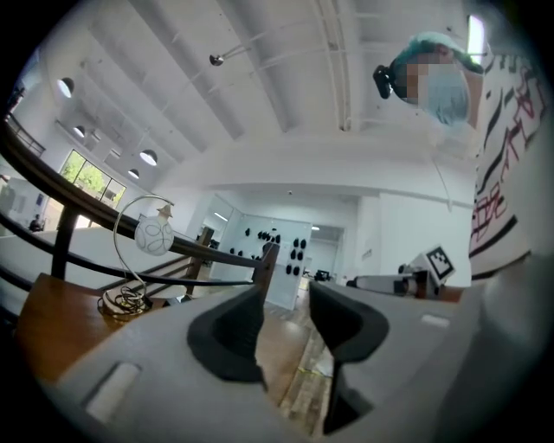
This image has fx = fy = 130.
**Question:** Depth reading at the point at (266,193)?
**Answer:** 4.37 m.

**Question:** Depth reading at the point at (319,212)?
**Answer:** 3.79 m.

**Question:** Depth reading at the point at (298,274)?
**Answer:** 3.45 m.

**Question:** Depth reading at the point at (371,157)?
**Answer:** 1.67 m.

